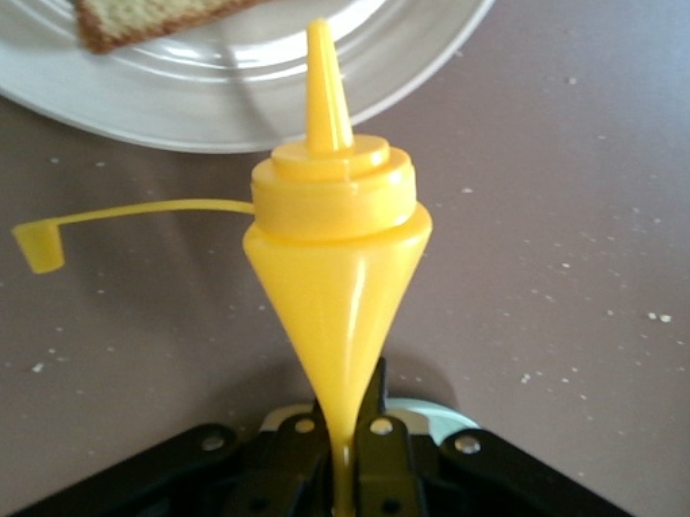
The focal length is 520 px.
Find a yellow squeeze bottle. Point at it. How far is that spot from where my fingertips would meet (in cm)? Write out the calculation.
Where the fingertips would meet: pixel (359, 388), depth: about 16.4 cm
Yellow squeeze bottle: pixel (334, 242), depth: about 11.4 cm
Ahead = object depth - fingertip depth = 11.4 - 16.4 = -5.0 cm
Right of the fingertips: about -0.2 cm
Down from the fingertips: about -5.0 cm
Distance = sqrt(ahead^2 + right^2 + down^2) = sqrt((-5.0)^2 + (-0.2)^2 + (-5.0)^2) = 7.1 cm
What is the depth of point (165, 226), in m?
0.193
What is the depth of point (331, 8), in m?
0.180
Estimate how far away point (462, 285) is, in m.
0.272
